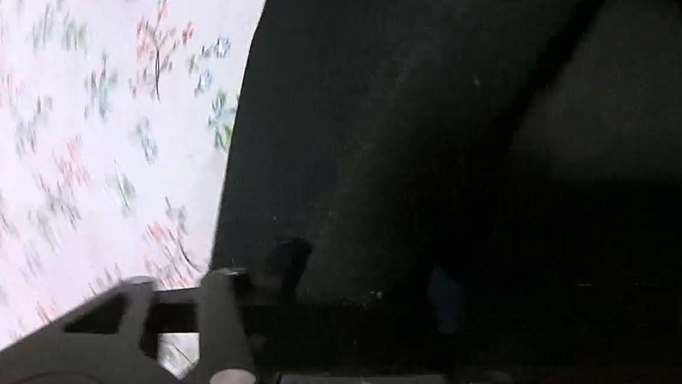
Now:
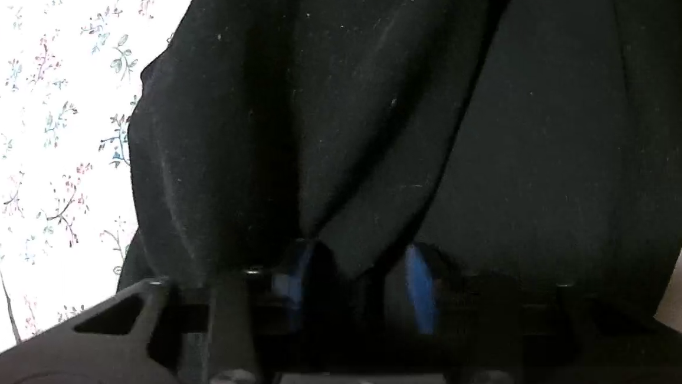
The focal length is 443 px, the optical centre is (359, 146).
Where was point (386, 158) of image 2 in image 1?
out of view
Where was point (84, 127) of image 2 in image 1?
out of view
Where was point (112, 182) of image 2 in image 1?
out of view
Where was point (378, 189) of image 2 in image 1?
out of view
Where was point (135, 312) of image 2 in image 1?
on the gripper
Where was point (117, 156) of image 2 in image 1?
out of view
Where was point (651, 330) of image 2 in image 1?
on the gripper
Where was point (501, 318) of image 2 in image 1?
on the gripper
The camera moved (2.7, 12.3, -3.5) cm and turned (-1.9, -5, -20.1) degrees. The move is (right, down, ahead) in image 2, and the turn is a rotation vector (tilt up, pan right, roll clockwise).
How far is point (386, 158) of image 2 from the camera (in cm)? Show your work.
Same point in image 1: out of view, so can't triangulate
Estimated depth ≈ 14.4 cm
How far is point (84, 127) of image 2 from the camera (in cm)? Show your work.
Same point in image 1: out of view, so can't triangulate
Estimated depth ≈ 24.1 cm
